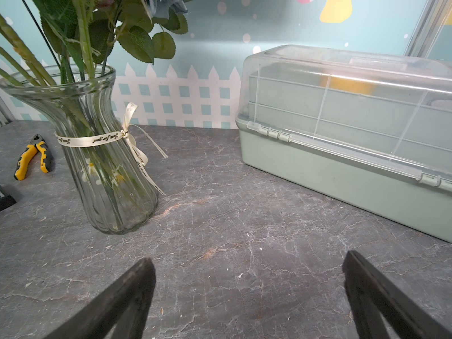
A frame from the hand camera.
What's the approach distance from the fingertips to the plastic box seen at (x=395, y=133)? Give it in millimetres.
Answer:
196 mm
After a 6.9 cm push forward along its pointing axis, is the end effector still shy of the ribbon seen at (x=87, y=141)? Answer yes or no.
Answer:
yes
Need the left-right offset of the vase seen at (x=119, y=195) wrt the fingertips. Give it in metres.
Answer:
left by 0.19 m
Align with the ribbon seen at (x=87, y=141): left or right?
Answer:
left
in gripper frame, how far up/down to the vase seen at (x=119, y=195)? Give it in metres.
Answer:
down by 0.07 m
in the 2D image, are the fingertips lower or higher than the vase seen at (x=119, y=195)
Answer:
lower
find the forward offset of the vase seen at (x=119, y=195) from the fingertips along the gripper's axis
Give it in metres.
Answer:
0.16 m
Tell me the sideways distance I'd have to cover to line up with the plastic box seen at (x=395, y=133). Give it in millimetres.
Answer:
right by 210 mm
